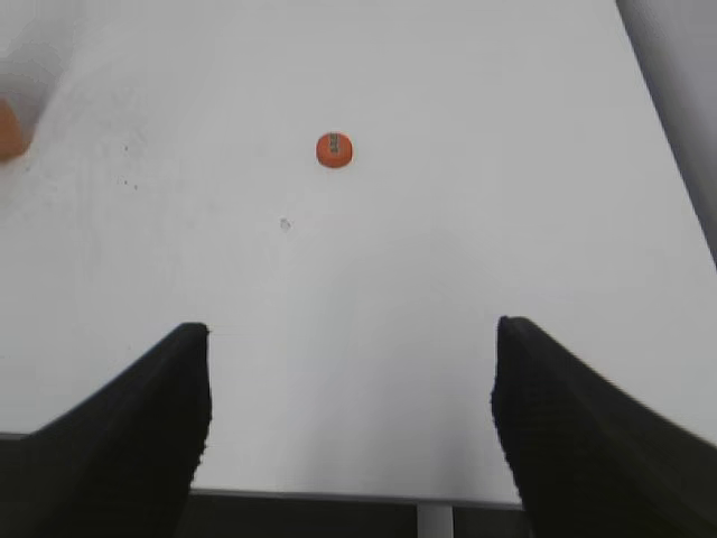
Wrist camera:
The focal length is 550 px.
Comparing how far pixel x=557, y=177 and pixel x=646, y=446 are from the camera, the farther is pixel x=557, y=177.
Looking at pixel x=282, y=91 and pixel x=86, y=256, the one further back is pixel x=282, y=91.
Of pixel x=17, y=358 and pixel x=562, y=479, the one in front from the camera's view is pixel x=562, y=479.
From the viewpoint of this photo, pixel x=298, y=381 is 34.1 cm away.
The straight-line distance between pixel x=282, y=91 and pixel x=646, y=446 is 46.7 cm.
